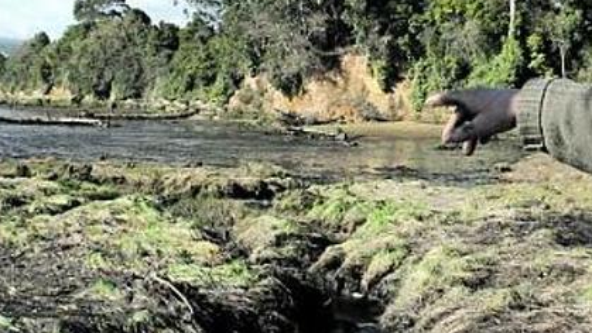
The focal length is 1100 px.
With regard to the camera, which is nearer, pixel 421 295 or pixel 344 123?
pixel 421 295

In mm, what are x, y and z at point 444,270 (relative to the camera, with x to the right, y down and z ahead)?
(1452, 1013, 10750)

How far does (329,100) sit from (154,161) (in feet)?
78.0

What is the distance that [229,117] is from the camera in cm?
4896

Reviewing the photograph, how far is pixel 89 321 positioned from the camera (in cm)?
770

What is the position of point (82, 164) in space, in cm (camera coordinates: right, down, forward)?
(-446, -5, 2320)

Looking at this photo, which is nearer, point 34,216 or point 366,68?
point 34,216

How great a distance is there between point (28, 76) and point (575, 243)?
2756 inches

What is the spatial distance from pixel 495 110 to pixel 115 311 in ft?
20.8

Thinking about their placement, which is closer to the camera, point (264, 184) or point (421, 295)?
point (421, 295)

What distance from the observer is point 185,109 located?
54.4m

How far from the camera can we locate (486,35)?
4347 centimetres

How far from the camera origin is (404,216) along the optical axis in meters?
14.5

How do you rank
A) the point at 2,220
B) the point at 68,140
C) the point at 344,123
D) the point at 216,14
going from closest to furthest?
the point at 2,220, the point at 68,140, the point at 344,123, the point at 216,14

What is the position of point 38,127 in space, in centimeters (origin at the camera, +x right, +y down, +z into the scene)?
(-939, -144, 4048)

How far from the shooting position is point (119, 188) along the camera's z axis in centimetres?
1842

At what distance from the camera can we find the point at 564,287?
388 inches

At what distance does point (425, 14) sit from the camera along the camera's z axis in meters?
46.3

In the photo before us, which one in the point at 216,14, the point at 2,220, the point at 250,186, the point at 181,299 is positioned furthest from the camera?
the point at 216,14

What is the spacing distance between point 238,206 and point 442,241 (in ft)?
17.0

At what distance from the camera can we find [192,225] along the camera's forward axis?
42.0ft

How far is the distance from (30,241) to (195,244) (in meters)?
1.64

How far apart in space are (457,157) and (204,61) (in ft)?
101
